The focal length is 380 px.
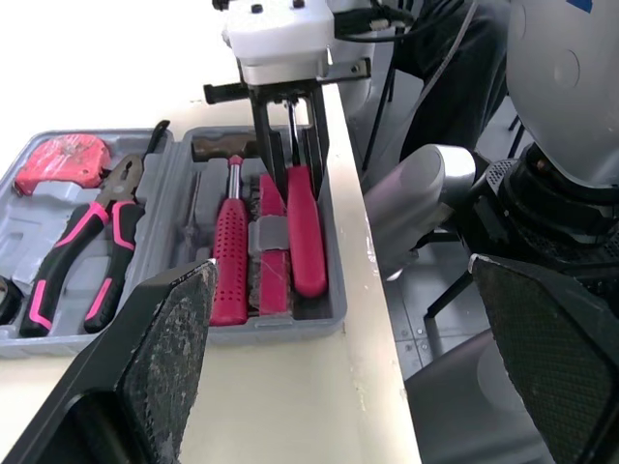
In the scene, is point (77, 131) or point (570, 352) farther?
point (77, 131)

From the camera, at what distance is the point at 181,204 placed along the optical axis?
0.882ft

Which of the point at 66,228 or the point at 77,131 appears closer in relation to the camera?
the point at 66,228

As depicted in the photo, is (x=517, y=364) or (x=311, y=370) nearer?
(x=517, y=364)

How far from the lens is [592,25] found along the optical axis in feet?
0.57

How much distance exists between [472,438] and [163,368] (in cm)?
29.5

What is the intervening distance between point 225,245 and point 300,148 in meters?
0.09

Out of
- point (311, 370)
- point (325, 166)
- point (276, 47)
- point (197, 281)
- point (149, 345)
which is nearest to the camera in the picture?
point (149, 345)

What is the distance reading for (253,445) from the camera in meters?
0.19

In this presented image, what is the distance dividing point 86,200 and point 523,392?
0.29 m

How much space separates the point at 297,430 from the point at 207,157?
0.21m

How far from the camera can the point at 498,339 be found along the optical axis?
0.09 m

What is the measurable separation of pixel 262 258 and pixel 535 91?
194mm

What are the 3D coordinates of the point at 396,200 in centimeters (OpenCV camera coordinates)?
(9.9, -3.9, 43.9)

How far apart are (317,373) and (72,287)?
0.522 ft

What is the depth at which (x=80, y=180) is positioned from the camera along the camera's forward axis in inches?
11.01

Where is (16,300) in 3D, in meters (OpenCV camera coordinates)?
(-0.172, 0.038, 0.220)

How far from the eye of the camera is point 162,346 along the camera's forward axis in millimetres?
67

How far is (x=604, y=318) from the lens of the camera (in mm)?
65

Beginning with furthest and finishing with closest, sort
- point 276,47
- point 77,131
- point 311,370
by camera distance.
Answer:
point 77,131
point 311,370
point 276,47

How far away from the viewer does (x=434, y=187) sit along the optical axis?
39.8cm

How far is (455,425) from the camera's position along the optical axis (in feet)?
0.97

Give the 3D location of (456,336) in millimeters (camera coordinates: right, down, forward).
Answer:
(352, 248, 916)
